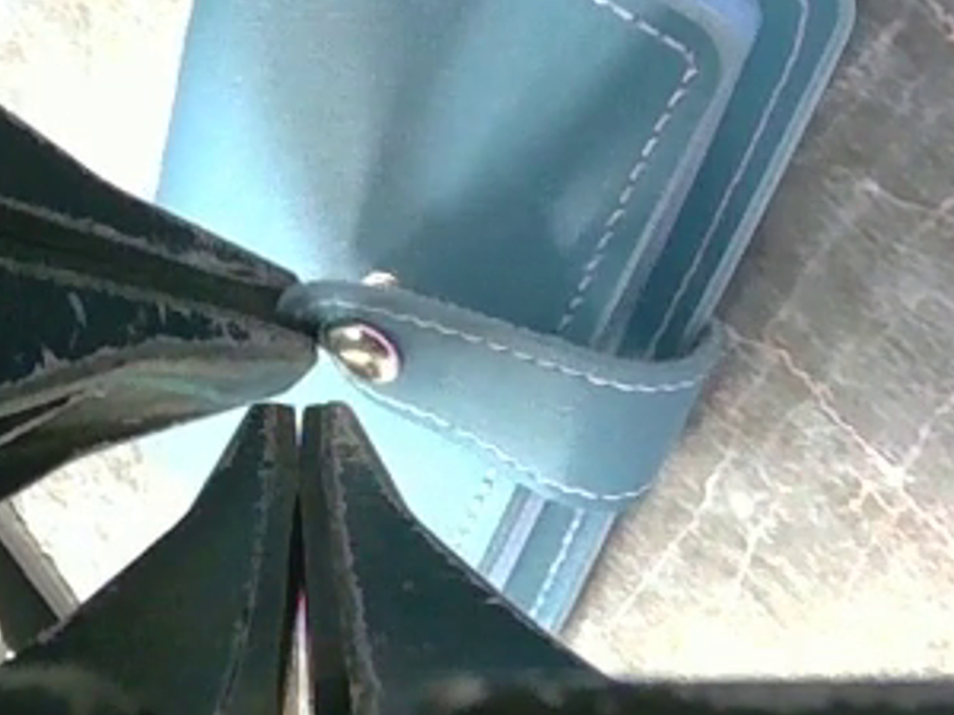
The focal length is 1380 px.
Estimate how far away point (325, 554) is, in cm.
9.9
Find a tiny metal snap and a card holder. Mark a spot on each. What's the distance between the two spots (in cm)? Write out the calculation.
Tiny metal snap: at (354, 344), depth ≈ 14.5 cm
Card holder: at (513, 52), depth ≈ 13.4 cm
Difference in the image plane ≈ 3.3 cm
Depth difference = 14.5 − 13.4 = 1.1 cm
Straight-line distance = √(difference in the image plane² + depth difference²) = √(3.3² + 1.1²) = 3.5 cm
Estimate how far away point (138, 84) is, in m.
0.219
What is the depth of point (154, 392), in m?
0.145
